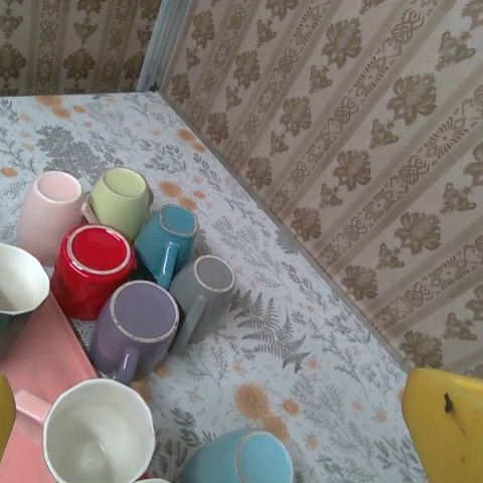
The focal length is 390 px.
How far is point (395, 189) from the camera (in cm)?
59.9
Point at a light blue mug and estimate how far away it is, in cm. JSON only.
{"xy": [249, 455], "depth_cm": 33.5}
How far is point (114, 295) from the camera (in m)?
0.404
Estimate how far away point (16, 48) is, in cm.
69.5
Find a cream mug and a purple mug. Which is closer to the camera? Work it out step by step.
Cream mug: pixel (119, 200), depth ≈ 47.7 cm
Purple mug: pixel (137, 322), depth ≈ 39.5 cm
Comparison: 39.5 < 47.7
Closer: purple mug
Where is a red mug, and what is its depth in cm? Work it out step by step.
Pixel: (97, 261)
Endpoints: (59, 303), (117, 231)
Size in the image = √((117 - 59)² + (303 - 231)²) = 92 px
Real size ≈ 10.4 cm
Depth = focal length · real size / size in the image = 390 · 10.4 / 92 = 44.1 cm
